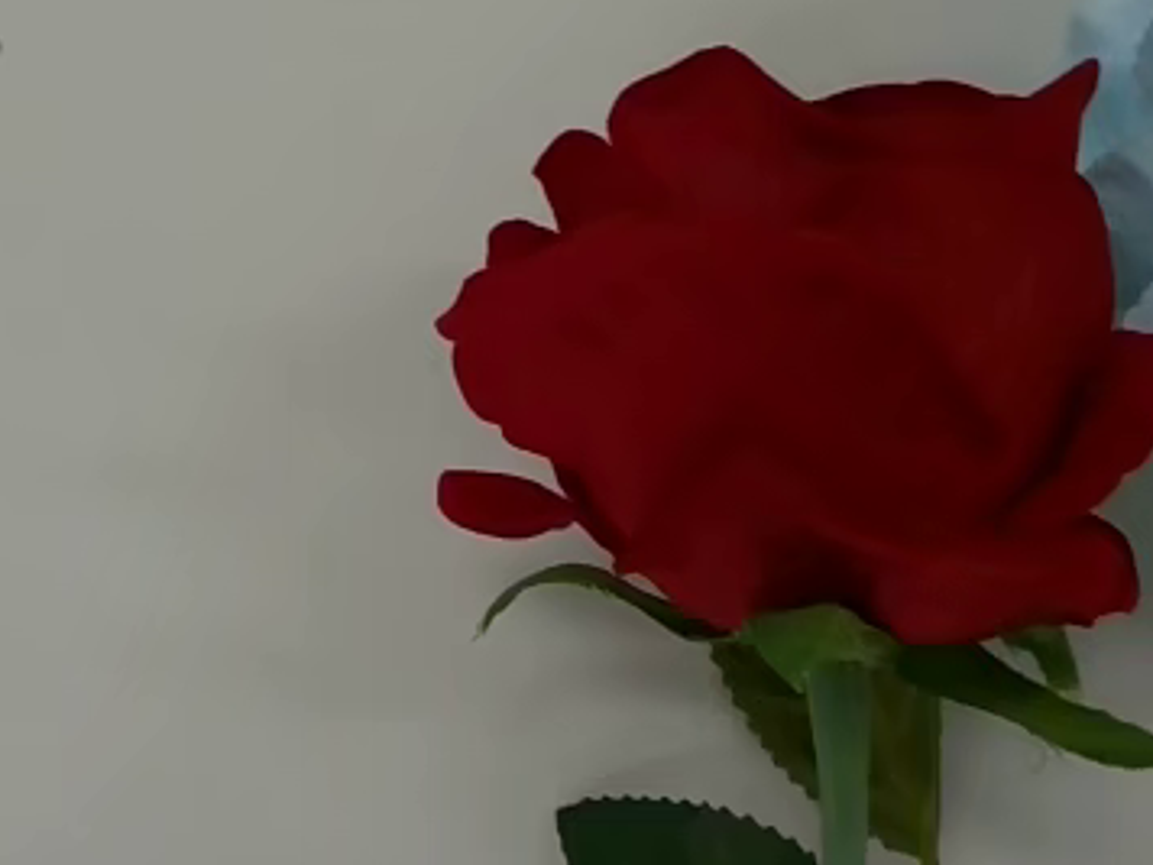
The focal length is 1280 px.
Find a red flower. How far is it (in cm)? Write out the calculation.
Position in the image: (908, 361)
Endpoints: (798, 605), (821, 103)
Apparent size = sqrt((821 - 798)**2 + (605 - 103)**2) = 503 px
Real size ~ 5.4 cm
Distance = focal length * real size / apparent size = 1280 * 5.4 / 503 = 13.7 cm
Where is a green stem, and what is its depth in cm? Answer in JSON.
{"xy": [840, 707], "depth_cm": 15.5}
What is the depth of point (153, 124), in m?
0.209
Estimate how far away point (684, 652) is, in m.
0.196
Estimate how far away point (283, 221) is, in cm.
20.6
